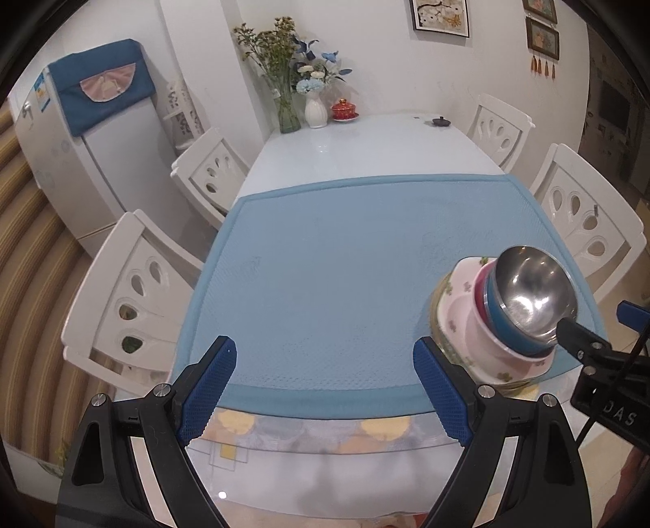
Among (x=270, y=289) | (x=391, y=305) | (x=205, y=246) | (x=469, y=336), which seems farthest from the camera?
(x=205, y=246)

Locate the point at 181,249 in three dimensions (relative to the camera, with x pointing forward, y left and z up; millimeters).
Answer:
(504, 319, 49)

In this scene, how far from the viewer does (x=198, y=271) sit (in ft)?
1.763

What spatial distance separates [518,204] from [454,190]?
0.514ft

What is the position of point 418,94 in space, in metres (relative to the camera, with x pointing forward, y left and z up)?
(0.794, -0.402, 0.737)

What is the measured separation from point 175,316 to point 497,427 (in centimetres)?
53.7

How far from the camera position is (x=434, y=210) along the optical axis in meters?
0.427

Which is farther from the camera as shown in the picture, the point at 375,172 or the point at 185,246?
the point at 185,246

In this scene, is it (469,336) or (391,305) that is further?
(391,305)

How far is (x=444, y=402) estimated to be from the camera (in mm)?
75

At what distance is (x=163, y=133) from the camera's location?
853 mm

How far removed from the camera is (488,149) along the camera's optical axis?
0.655m

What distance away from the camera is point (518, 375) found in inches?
7.42

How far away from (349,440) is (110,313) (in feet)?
1.351

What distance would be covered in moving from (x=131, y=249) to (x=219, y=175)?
1.302 feet

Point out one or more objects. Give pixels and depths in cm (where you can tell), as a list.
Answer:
- fridge [94,154]
- mat [317,264]: 39.5 cm
- green-patterned plate [447,345]

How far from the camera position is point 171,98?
73.7cm

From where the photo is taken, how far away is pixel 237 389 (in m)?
0.282
